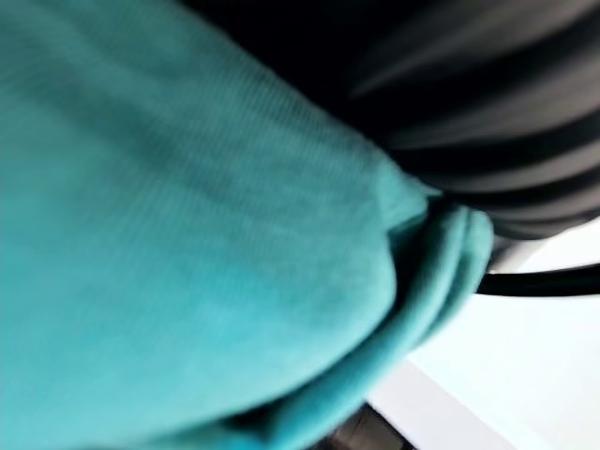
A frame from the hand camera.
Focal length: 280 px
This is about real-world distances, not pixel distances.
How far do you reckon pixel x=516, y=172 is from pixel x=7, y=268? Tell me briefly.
The straight-line distance between pixel x=516, y=172 and pixel x=7, y=268 is 9.8 cm.
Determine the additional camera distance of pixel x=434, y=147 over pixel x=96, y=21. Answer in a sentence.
The additional distance from the camera to pixel x=434, y=147, beyond pixel x=96, y=21, is 2.2 cm.
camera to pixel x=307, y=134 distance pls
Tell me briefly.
From the lens, pixel x=307, y=134 is about 5.8 cm away.
